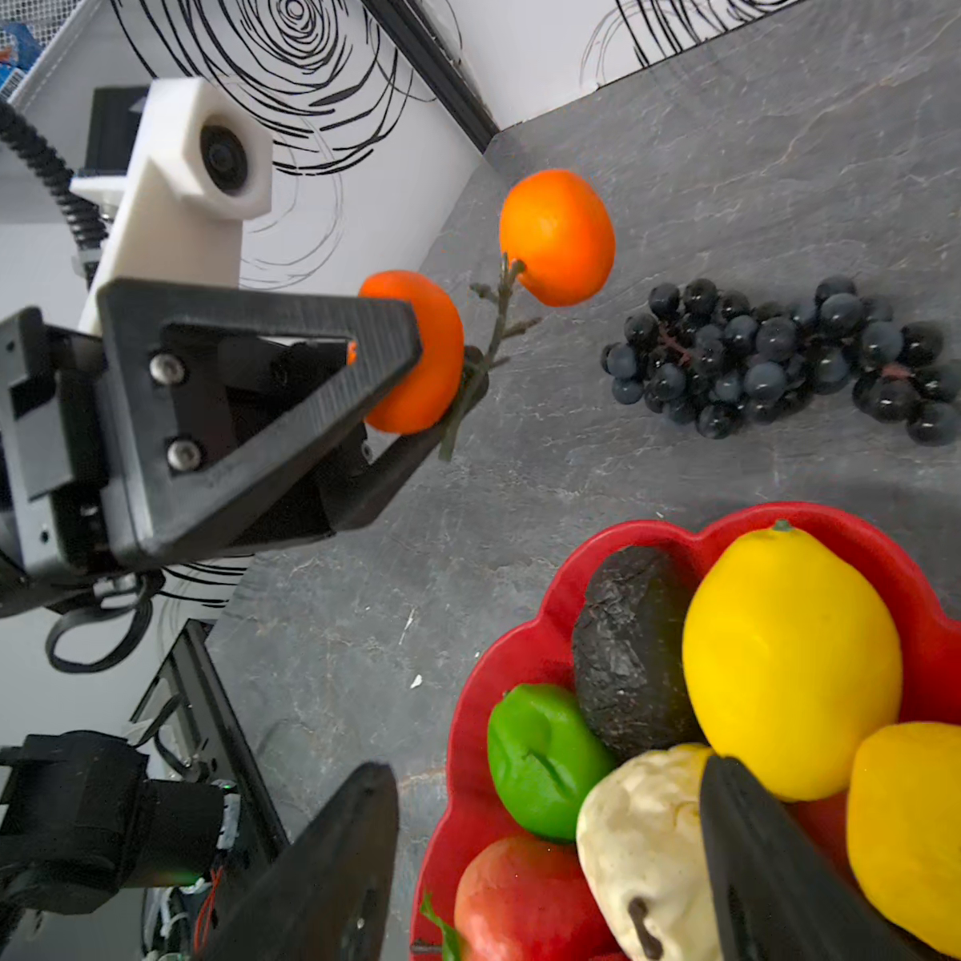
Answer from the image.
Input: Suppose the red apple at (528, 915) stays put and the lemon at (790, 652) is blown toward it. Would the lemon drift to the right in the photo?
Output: No.
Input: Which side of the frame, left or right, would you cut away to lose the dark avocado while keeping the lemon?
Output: Left.
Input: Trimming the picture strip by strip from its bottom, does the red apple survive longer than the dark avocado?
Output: No.
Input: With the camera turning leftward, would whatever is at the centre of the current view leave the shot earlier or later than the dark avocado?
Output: Later.
